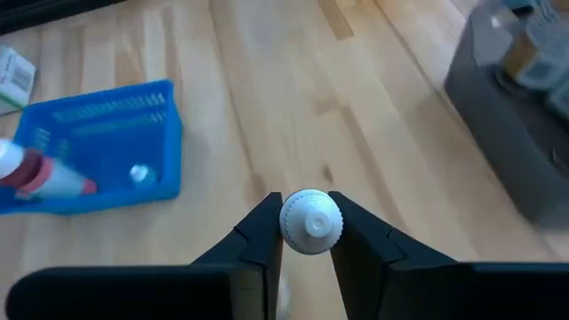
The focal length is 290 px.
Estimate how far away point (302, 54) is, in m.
0.349
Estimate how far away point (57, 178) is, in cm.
25.0
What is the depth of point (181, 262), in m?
0.258
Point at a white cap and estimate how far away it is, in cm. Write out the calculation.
Position in the image: (311, 220)
Endpoints: (287, 198), (333, 244)
Span in the image = √((333 - 287)² + (244 - 198)²) = 65 px
Real span ≈ 1.8 cm
Distance from the camera = focal length · real span / span in the image = 290 · 1.8 / 65 = 8.0 cm
